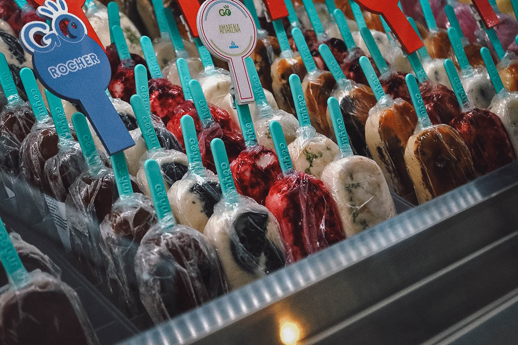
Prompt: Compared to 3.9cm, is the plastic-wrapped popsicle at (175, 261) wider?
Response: yes

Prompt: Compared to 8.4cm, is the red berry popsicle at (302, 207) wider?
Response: no

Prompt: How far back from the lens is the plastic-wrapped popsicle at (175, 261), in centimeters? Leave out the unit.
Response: 59.6

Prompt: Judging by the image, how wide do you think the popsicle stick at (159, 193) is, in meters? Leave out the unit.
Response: 0.011

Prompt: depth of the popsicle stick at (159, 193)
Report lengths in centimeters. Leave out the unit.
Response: 59.8

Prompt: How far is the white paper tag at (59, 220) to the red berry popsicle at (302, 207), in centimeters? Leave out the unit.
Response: 19.1

